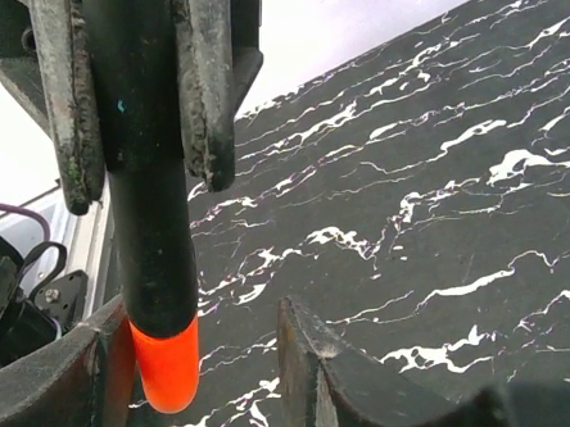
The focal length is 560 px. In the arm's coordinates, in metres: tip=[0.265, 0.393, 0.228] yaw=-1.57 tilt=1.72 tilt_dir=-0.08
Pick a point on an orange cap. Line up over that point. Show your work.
Orange cap: at (167, 355)
Spot straight below the gripper: (205, 306)
Offset right in the picture ≈ 0.001 m
Offset up in the picture ≈ -0.029 m
Picture right, in the arm's axes = (cos(yaw), sin(yaw)) = (cos(-1.57), sin(-1.57)) = (0.001, -1.000)
Picture up, in the arm's axes = (-sin(yaw), cos(yaw)) = (1.000, 0.001)
Move = offset right * picture right + offset up * picture up = 0.001 * (0.001, -1.000) + (-0.029) * (1.000, 0.001) = (-0.029, -0.001) m
Target = tip + move = (0.265, 0.393) + (-0.029, -0.001) = (0.236, 0.392) m
Length of the move = sqrt((-0.029)^2 + (-0.001)^2) = 0.029 m
Lined up already (within 0.02 m)? 0.029 >= 0.02, so no
